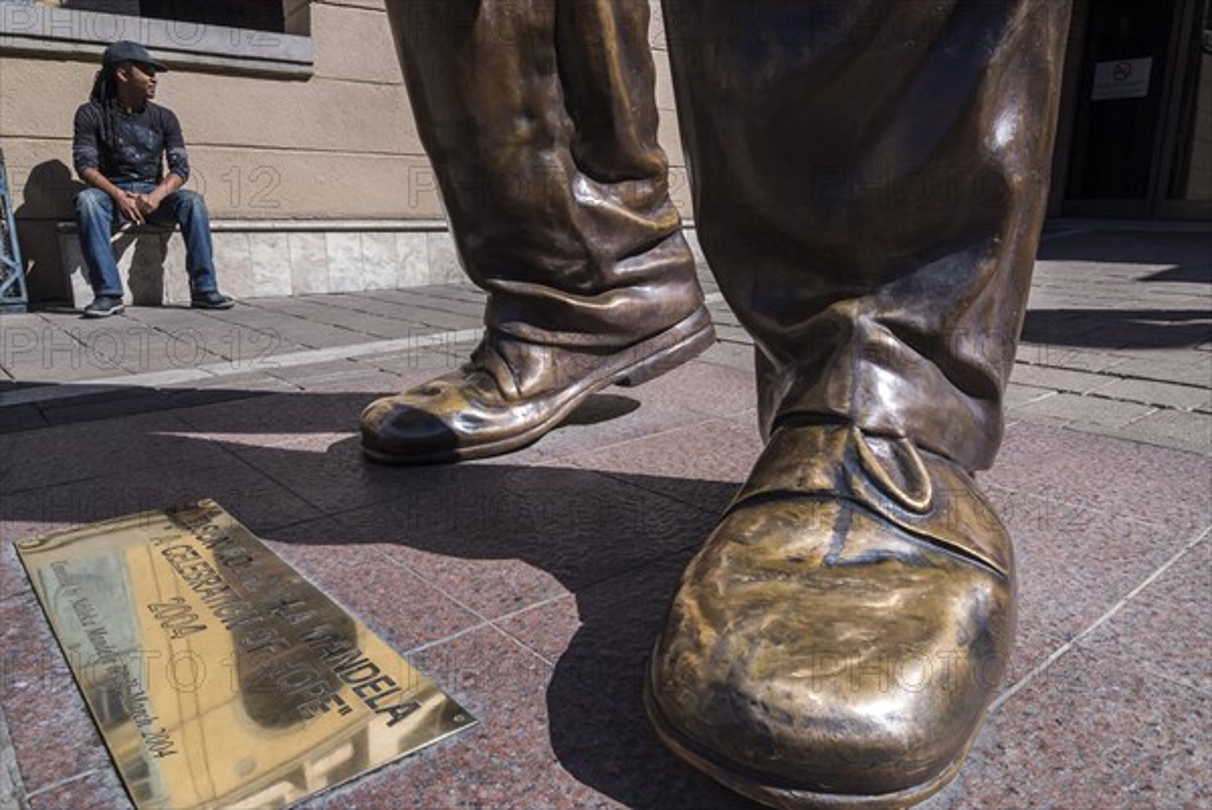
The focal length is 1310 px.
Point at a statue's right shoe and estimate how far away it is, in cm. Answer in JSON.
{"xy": [516, 392], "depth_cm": 323.1}
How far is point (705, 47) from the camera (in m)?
2.56
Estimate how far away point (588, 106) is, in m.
3.27
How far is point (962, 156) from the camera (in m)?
2.50
